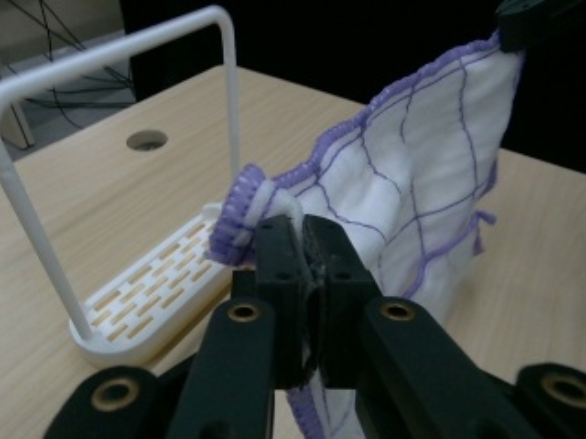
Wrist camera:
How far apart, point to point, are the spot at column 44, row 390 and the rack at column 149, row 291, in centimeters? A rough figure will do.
9 cm

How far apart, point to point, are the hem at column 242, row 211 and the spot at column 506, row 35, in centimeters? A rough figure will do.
19 cm

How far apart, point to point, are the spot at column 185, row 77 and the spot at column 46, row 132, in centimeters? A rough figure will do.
71 cm

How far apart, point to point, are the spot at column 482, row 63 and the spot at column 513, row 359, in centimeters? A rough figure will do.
21 cm

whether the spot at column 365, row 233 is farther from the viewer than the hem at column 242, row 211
Yes

